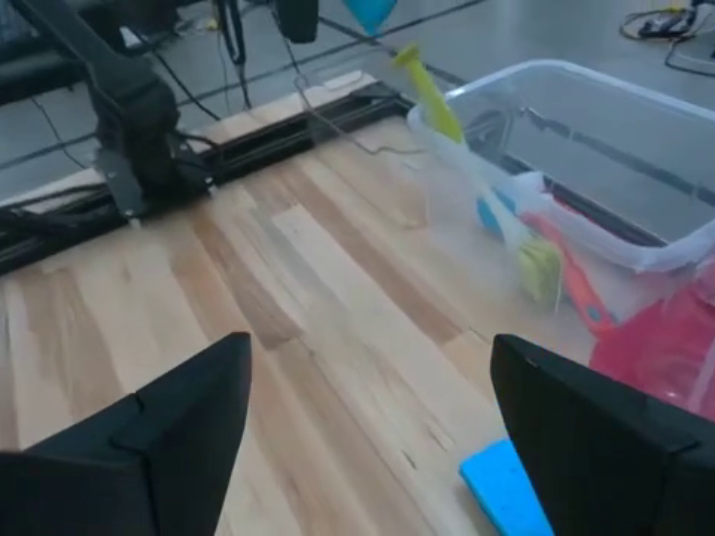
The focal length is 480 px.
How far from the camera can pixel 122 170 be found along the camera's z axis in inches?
23.49

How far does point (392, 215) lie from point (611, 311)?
0.274m

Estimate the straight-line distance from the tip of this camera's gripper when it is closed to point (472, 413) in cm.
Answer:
31.0

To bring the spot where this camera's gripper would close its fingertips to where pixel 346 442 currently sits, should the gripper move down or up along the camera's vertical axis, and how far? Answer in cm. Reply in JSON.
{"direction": "down", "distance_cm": 12.0}

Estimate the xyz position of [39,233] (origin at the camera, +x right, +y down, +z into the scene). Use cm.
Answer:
(-38.0, -4.2, 54.6)

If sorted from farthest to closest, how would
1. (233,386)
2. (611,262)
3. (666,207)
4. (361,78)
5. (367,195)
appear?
(361,78) > (367,195) > (666,207) > (611,262) > (233,386)

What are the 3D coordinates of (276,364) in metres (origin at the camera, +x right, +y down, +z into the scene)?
(-0.075, 0.088, 0.437)

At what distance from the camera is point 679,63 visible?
258.3 centimetres

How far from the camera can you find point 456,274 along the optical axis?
1.640ft

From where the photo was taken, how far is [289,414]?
1.313 ft

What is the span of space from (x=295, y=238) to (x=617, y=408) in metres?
0.505

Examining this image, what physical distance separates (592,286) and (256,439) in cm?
28.3

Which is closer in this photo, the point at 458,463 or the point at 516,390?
the point at 516,390

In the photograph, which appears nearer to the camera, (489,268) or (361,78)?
(489,268)

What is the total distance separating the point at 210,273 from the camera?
530 mm

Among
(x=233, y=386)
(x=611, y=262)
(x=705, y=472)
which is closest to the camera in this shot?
(x=705, y=472)

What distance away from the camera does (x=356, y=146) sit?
68.8cm

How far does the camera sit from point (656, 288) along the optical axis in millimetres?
330

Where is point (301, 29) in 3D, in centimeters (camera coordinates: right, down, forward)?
(-4.9, -20.8, 41.4)

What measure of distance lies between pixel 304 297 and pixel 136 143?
0.283 meters

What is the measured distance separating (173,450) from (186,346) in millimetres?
420

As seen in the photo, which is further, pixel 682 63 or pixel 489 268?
pixel 682 63

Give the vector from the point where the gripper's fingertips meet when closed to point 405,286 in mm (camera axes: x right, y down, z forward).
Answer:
(45, 0, 384)

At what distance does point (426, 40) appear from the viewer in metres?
3.142

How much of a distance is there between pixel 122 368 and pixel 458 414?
30.9 centimetres

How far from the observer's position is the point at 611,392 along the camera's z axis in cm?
7.7

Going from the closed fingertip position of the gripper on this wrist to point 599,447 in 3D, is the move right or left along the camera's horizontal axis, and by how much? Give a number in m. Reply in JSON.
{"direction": "right", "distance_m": 0.032}
